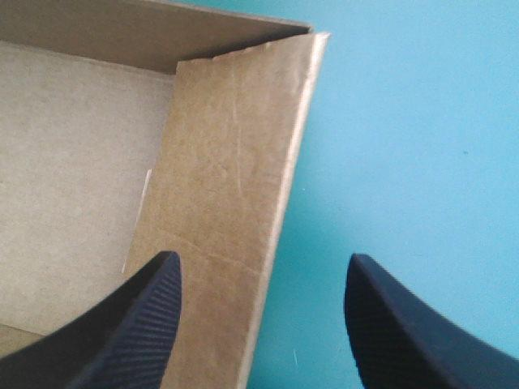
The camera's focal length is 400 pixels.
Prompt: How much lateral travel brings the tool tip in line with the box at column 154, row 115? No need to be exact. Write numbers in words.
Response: left by seven centimetres

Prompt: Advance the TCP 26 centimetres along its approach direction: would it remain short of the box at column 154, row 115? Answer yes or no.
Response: no

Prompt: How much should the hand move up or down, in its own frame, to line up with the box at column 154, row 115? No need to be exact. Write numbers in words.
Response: up by two centimetres

